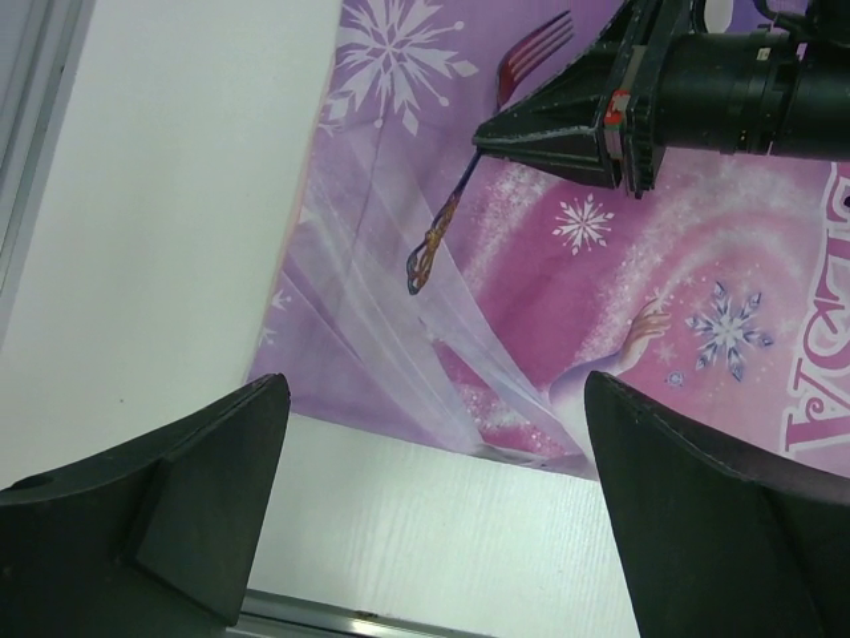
Euclidean distance, fingertips → the purple cloth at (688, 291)? I need it in mm. Tell me briefly.
Answer: Estimated at 285 mm.
how far ahead of the gripper tips is the iridescent fork along its axis
I need it in mm. Tell me briefly.
Answer: 318 mm.
Does the iridescent fork lie on the left-hand or right-hand side of the gripper? Tell me briefly.
Answer: Right.
